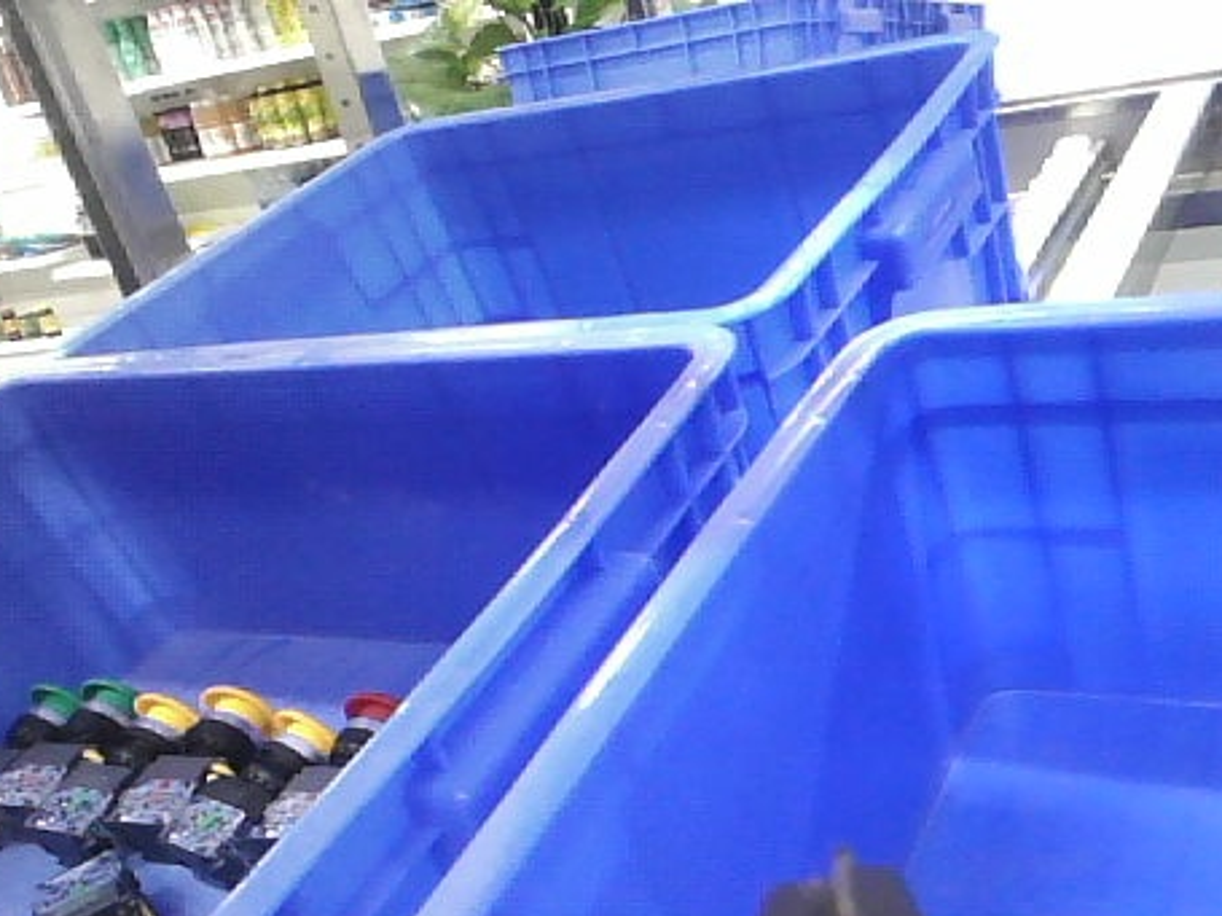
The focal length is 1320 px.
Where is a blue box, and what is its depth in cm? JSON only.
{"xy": [793, 208], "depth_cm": 79.2}
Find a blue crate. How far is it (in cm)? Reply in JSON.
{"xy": [1180, 629], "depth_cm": 47.0}
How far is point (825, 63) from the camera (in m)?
0.733
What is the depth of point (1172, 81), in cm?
101.1
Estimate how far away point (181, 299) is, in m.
0.738
